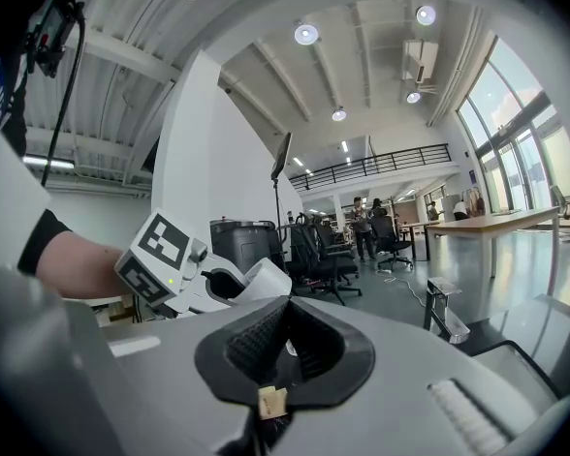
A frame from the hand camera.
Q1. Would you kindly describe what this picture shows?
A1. The picture shows a fisheye view of a spacious indoor workspace, with a black gripper in the foreground, a person's arm beside a white device bearing black-and-white markers on the left, and office chairs, tables, people and large windows beyond.

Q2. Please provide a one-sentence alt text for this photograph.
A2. A wide-angle view from a gripper shows a bright, high-ceilinged workspace with office chairs, wooden-topped tables and a railed upper level.

Q3. what is distance between the tape near (264,278) and the surface at (332,184)
Give it in metres. Answer in a sentence.
A3. That's roughly 5.68 m.

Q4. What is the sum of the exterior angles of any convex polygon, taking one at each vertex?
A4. The exterior angles of any convex polygon sum to 360 degrees.

Q5. is the surface at (263,235) behind the surface at (215,195) depth-wise
(yes/no)
A5. No.

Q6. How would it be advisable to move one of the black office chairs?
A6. Roll it gently on its casters.

Q7. which is nearer, the tape near (264,278) or the surface at (197,174)
Tell me briefly.
A7. The tape near (264,278), it seems.

